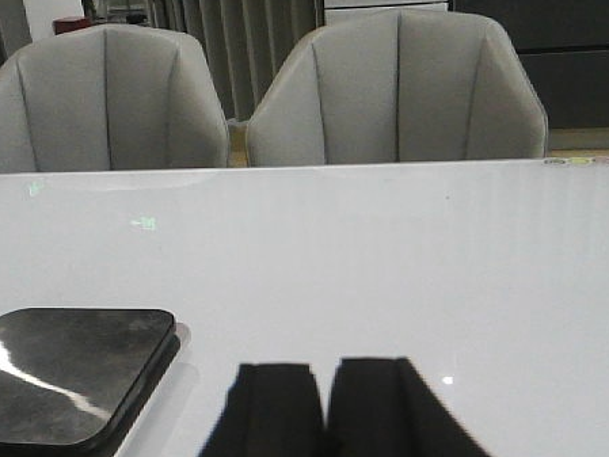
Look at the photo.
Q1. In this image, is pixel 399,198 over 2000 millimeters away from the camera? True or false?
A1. False.

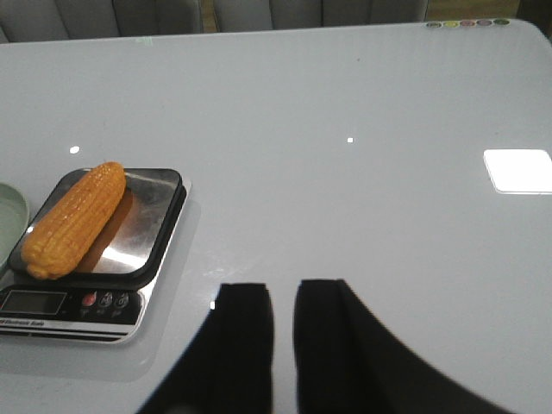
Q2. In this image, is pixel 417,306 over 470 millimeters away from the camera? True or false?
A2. False.

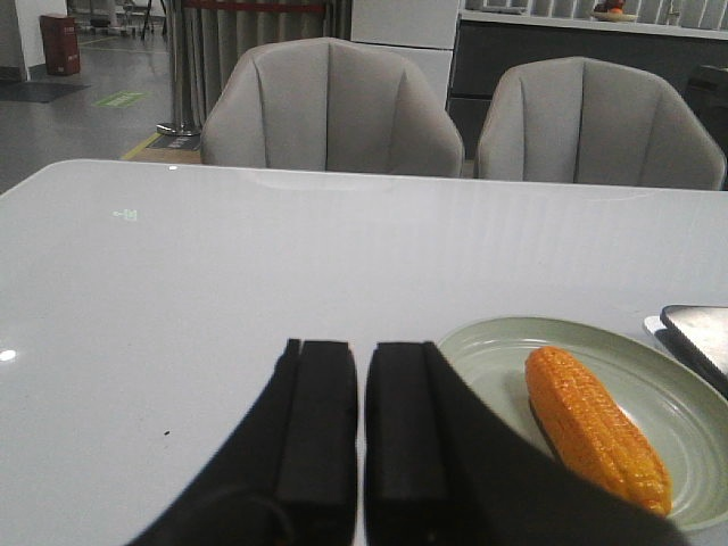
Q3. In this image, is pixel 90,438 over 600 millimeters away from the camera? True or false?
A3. False.

